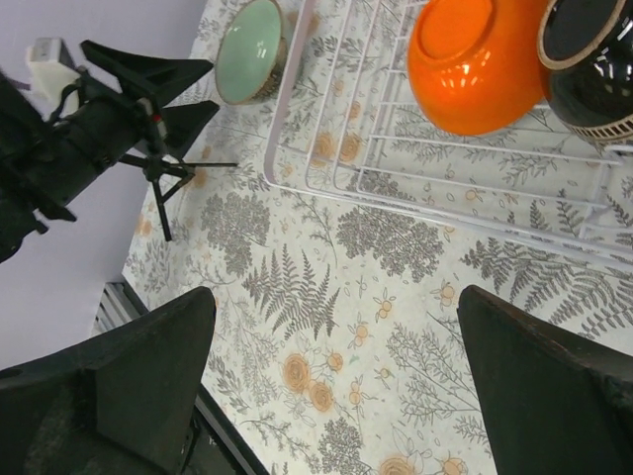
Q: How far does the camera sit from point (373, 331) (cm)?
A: 38.6
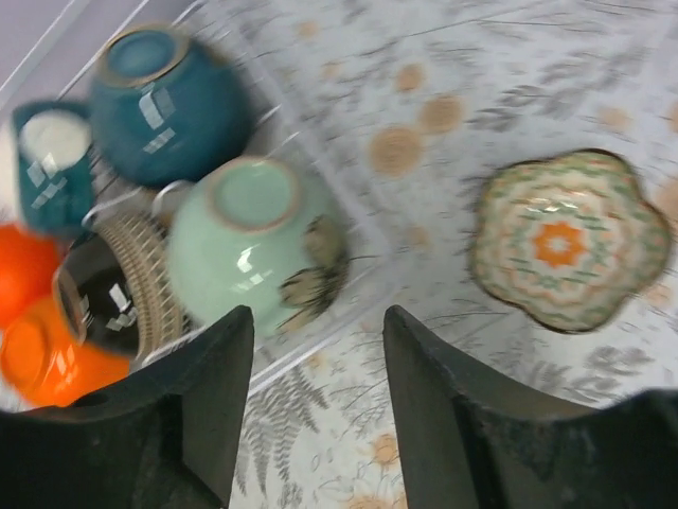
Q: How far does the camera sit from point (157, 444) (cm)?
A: 6.2
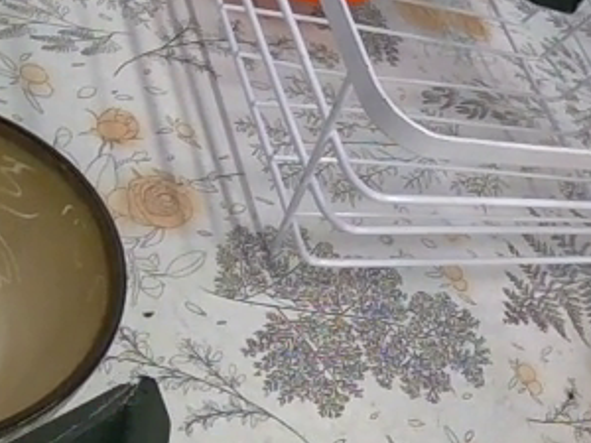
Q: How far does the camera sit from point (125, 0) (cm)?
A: 42.0
